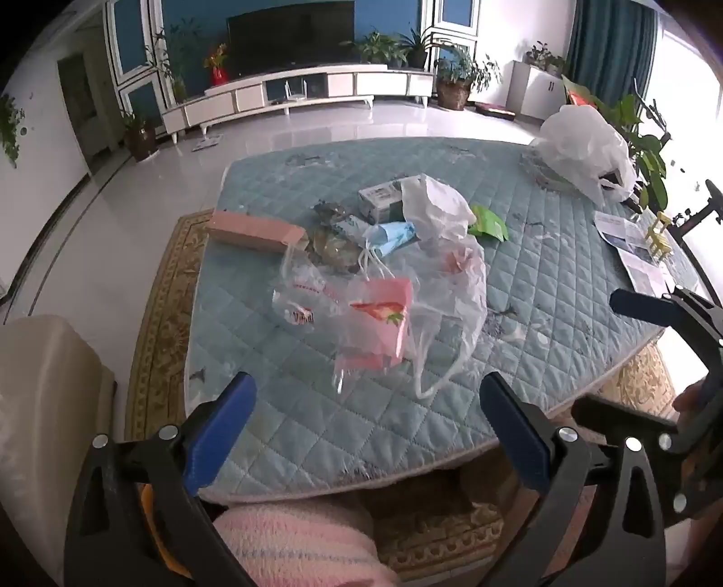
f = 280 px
Tell me the distance from the camera to the spot at pixel [351, 343]. Report lengths in millimetres. Use a full sentence.
=> The depth of the spot at pixel [351, 343] is 255 mm.
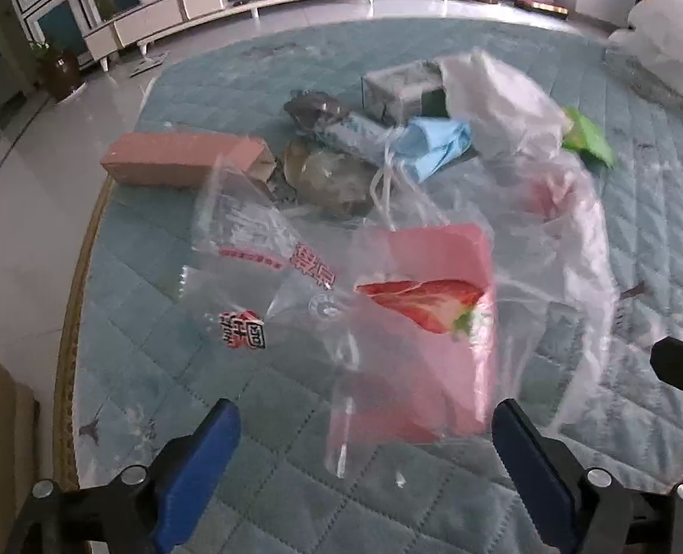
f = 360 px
Tell me the distance from the camera to the spot at pixel [115, 382]. Report lengths in millimetres. Use a full sentence.
=> The depth of the spot at pixel [115, 382] is 185 mm.
